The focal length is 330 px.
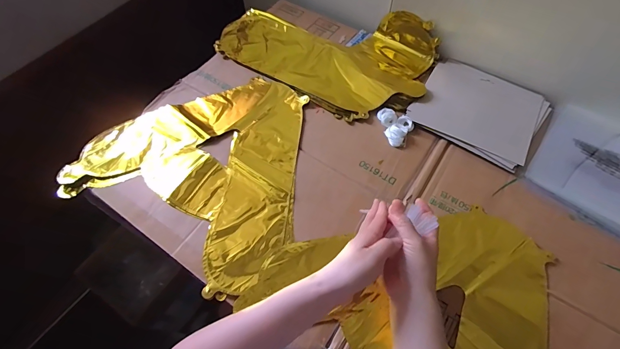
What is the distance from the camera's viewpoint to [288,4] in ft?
2.505

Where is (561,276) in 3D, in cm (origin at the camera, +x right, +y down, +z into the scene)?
(34.4, 13.9, 44.6)

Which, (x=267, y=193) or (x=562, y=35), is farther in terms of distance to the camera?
(x=562, y=35)

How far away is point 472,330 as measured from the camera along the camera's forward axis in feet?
1.351

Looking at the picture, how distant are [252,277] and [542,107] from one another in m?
0.566

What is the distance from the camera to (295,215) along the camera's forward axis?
49.5cm

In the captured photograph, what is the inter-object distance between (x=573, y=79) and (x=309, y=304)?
61.2cm

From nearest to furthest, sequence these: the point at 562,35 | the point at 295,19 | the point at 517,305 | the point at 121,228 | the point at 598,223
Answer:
the point at 517,305 < the point at 598,223 < the point at 562,35 < the point at 295,19 < the point at 121,228

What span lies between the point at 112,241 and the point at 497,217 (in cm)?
101.3

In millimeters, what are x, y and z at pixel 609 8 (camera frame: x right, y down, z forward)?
(481, -266, 525)

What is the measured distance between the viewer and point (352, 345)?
41.3cm

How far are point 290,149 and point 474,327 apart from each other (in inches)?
14.19

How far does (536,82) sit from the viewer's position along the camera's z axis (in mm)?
615

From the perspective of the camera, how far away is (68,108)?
35.52 inches

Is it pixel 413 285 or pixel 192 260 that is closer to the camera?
pixel 413 285

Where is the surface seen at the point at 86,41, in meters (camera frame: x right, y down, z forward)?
(-0.561, -0.332, 0.819)

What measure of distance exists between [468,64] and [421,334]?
53.0cm

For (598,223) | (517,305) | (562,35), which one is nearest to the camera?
(517,305)

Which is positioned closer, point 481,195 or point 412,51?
point 481,195

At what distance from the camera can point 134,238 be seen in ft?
3.366

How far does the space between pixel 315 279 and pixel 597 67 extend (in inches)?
23.86

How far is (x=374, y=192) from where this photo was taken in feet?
1.679

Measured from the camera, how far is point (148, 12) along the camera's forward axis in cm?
92.7
